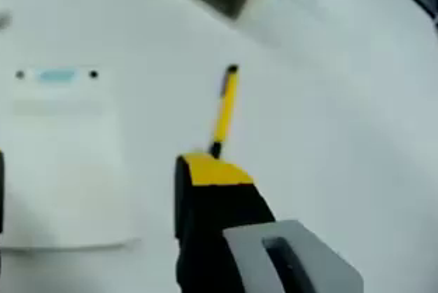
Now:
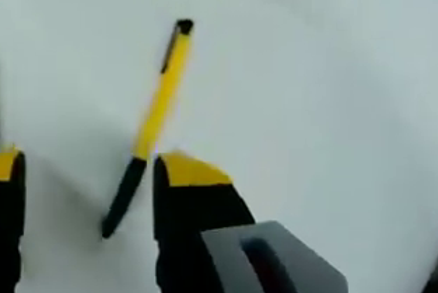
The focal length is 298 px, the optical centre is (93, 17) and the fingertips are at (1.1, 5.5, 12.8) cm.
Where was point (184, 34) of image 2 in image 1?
[233, 73]
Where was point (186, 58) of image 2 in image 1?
[236, 92]
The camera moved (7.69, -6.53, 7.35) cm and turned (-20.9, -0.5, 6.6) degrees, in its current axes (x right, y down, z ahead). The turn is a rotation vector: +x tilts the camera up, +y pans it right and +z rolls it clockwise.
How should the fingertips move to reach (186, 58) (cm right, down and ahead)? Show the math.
Same point in image 1: (236, 92)
Lens distortion: too large to triangulate
Depth by eye ≈ 17.9 cm
Right of the camera ≈ 5.9 cm
Down from the camera ≈ 2.6 cm
From the fingertips = (right, down, depth) − fingertips = (5.9, 2.6, 17.9) − (1.1, 5.5, 12.8) = (4.8, -2.9, 5.1) cm
Is that point where the fingertips would close? no
